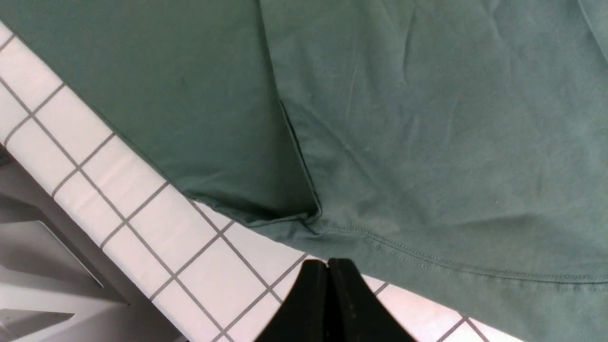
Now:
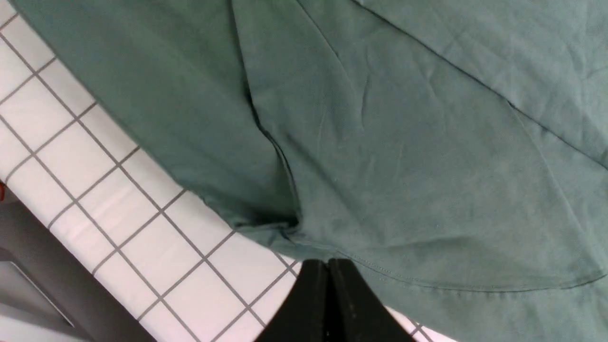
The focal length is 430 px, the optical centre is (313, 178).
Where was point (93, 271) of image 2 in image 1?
[101, 245]
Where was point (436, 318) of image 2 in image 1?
[492, 311]
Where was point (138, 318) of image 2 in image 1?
[151, 297]
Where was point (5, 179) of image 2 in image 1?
[5, 141]
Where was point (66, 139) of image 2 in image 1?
[63, 101]
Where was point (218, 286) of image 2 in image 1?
[235, 265]
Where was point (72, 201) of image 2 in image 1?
[75, 168]
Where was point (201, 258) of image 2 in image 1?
[216, 233]
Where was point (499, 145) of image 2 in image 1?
[582, 100]
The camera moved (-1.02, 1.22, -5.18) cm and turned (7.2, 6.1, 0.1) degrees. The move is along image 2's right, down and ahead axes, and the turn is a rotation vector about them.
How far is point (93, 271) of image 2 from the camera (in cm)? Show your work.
Same point in image 1: (101, 245)
Lens distortion: small
Without the rotation = (101, 245) rotated by (-7.2, -6.1, -0.1) degrees = (33, 308)
Shift in x = 33 - 93 = -60 px
Pixels from centre = 33 - 313 = -280 px
Depth = (focal length · move right - pixels from centre · move ahead) / shift = (430 · (-1.02) - (-280) · (-5.18)) / (-60) = (-438.6 - 1450.4) / (-60) = -1889 / (-60) = 31.5 cm
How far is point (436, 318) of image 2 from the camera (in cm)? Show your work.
Same point in image 1: (492, 311)
Lens distortion: small
Without the rotation = (492, 311) rotated by (-7.2, -6.1, -0.1) degrees = (448, 366)
Shift in y = 366 - 318 = 48 px
Pixels from centre = 366 - 178 = 188 px
Depth = (focal length · move down - pixels from centre · move ahead) / shift = (430 · 1.22 - 188 · (-5.18)) / 48 = (524.6 - (-973.84)) / 48 = 1498.44 / 48 = 31.2 cm
